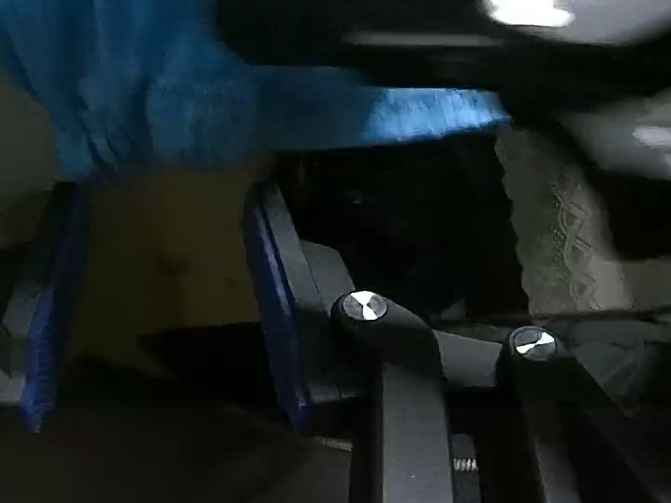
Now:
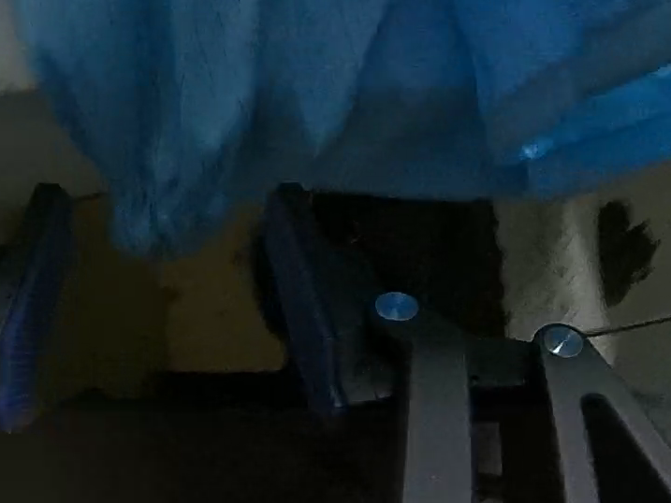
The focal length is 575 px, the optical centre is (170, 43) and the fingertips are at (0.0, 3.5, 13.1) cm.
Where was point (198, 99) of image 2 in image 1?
[120, 28]
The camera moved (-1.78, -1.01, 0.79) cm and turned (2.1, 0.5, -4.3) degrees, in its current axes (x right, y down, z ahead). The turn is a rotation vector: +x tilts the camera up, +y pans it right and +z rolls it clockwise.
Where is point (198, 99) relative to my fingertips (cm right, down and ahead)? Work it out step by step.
In image 1: (120, 28)
Lens distortion: small
Without the rotation = (120, 28) rotated by (-2.1, -0.5, 4.3) degrees = (115, 45)
Disparity in x = 115 - 198 = -83 px
Pixels from centre = 115 - 170 = -55 px
Depth = (focal length × move right - pixels from centre × move ahead) / disparity = (575 × (-1.78) - (-55) × 0.79) / (-83) = (-1023.5 - (-43.45)) / (-83) = -980.05 / (-83) = 11.8 cm
Right of the camera = (x - centre x) × depth / focal length = (198 - 170) × 11.8 / 575 = 0.6 cm
Down from the camera = (y - centre y) × depth / focal length = (99 - 43) × 11.8 / 575 = 1.1 cm
From the fingertips = (right, down, depth) - fingertips = (0.6, 1.1, 11.8) - (0.0, 3.5, 13.1) = (0.6, -2.4, -1.3) cm
Between the fingers? no
